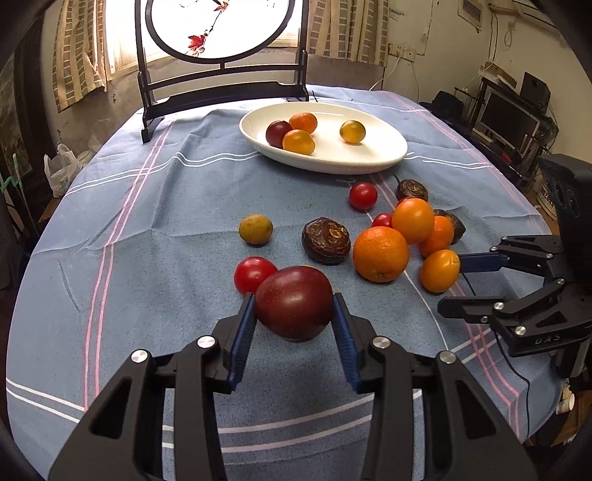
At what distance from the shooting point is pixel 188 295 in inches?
6.23

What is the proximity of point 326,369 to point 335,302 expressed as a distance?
5.8 centimetres

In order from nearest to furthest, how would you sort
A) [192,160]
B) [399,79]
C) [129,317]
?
1. [129,317]
2. [192,160]
3. [399,79]

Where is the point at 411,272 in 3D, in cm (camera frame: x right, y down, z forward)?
(10.8, 2.6, 18.5)

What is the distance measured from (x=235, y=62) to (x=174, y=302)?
1.160 metres

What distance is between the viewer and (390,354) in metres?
0.068

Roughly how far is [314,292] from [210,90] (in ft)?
1.583

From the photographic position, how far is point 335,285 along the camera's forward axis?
0.174m

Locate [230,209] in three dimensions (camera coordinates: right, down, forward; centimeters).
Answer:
(-6.3, -3.5, 22.4)

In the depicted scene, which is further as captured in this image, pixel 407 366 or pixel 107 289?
pixel 107 289

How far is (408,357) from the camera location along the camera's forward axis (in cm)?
6.6

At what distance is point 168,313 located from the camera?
0.481 feet

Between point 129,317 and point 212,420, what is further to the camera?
point 129,317

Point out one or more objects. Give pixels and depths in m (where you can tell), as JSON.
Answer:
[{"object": "dark red plum", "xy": [293, 302], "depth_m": 0.099}, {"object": "cherry tomato", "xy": [382, 219], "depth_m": 0.194}, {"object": "oranges", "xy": [413, 219], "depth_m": 0.162}, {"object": "brown wrinkled fruit", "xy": [456, 223]}]

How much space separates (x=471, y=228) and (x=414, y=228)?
149 mm

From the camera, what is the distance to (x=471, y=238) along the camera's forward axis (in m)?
0.216

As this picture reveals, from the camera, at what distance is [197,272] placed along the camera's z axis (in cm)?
17.2

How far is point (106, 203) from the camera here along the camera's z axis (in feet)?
0.730
